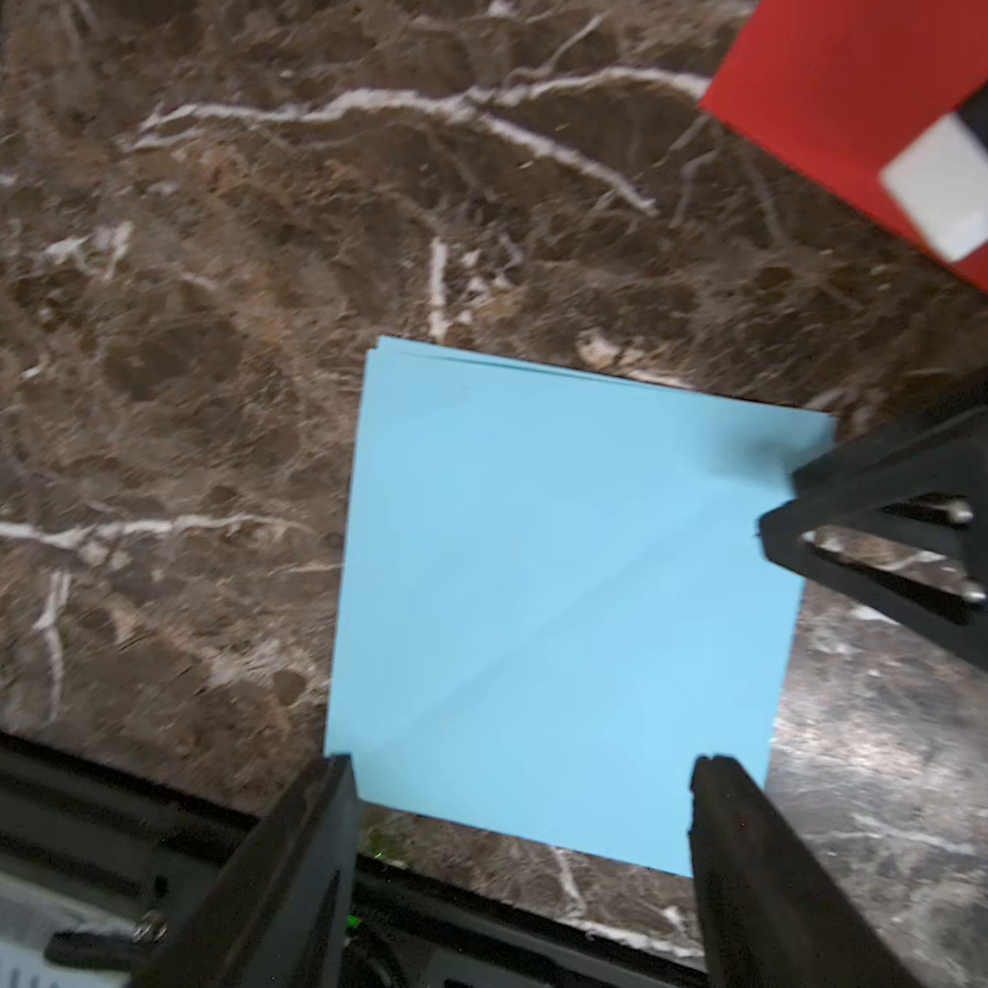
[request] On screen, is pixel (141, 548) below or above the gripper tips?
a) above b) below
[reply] a
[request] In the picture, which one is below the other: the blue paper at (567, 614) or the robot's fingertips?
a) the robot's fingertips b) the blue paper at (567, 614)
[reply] a
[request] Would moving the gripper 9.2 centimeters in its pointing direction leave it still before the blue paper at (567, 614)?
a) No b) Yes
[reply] b
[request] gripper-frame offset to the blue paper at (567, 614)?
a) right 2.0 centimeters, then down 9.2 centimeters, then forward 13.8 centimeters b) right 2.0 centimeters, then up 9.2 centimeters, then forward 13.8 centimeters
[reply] a
